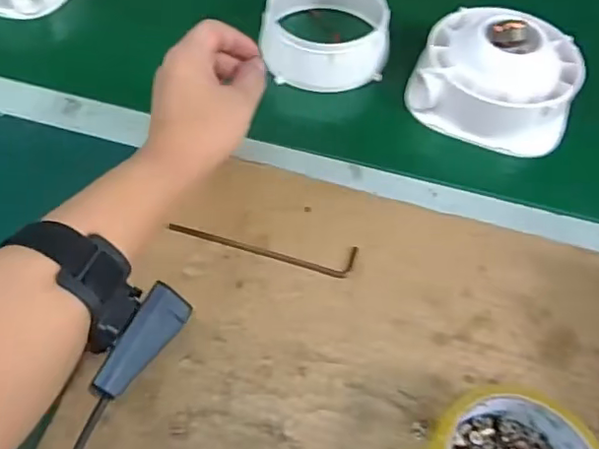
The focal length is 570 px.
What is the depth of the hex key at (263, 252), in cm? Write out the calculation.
Edge pixels: (167, 229), (358, 254)
Real span ≈ 14.0 cm
Apparent span = √((358 - 167)² + (254 - 229)²) = 193 px
Distance = focal length × real span / apparent span = 570 × 14.0 / 193 = 41.3 cm
